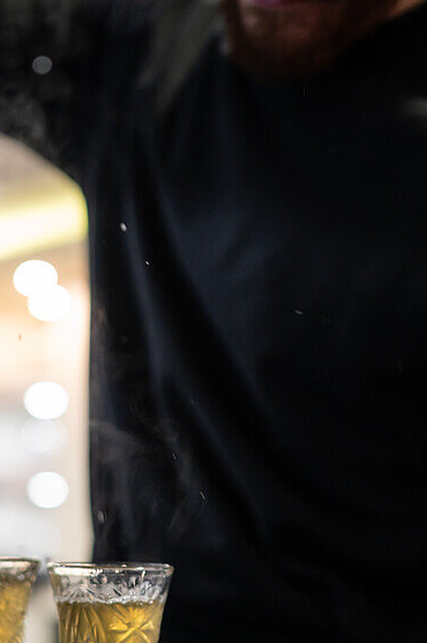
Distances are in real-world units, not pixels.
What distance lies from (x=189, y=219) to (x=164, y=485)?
0.25m

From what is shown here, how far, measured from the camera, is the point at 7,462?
7.41 m

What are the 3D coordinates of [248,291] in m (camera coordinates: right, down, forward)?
(0.03, -0.03, 1.09)

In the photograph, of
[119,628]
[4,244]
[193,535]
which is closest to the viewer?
[119,628]

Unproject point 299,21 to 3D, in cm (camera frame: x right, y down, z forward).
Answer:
(8, -27, 113)

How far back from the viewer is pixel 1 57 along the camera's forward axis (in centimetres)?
131

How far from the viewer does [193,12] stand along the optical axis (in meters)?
1.32

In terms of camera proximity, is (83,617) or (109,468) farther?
(109,468)

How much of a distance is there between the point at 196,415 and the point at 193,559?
126 mm

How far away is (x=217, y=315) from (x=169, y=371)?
0.22ft

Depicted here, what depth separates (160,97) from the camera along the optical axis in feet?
4.11

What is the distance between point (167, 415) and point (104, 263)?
181 millimetres

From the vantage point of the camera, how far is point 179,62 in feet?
4.15

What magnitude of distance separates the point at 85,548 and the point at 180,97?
3.73 m

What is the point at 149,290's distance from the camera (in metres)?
1.13

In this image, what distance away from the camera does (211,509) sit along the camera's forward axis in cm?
106

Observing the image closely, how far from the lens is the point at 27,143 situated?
1.35 metres

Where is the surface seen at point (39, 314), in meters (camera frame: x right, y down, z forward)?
(-0.91, -0.04, 6.38)

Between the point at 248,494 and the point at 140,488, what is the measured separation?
0.34ft

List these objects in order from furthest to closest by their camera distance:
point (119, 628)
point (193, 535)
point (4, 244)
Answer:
point (4, 244) > point (193, 535) > point (119, 628)

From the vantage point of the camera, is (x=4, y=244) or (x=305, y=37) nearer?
(x=305, y=37)

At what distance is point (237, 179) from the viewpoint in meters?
1.17

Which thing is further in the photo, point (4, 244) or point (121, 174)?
point (4, 244)
